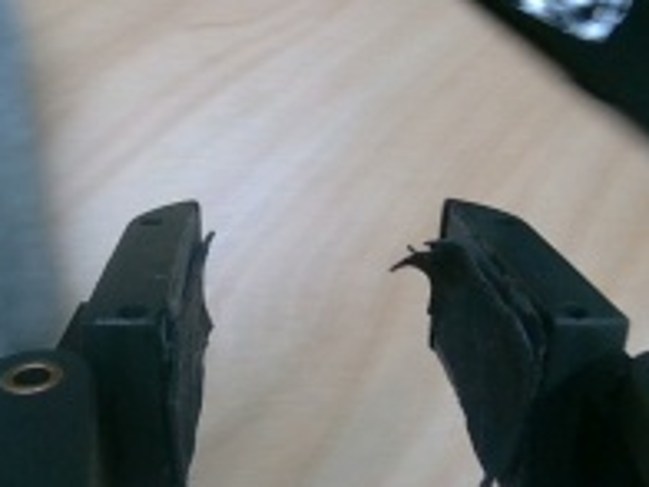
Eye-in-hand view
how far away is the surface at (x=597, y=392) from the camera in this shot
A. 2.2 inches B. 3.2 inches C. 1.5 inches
B. 3.2 inches
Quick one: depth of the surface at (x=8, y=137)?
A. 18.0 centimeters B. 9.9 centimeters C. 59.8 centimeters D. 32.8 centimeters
A. 18.0 centimeters
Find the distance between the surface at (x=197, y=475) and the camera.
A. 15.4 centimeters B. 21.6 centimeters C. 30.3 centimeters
A. 15.4 centimeters
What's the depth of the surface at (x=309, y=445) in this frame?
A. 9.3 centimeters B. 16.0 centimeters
B. 16.0 centimeters
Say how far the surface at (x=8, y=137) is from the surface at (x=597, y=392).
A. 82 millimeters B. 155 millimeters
B. 155 millimeters
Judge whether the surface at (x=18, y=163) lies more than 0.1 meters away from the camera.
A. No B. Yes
B. Yes
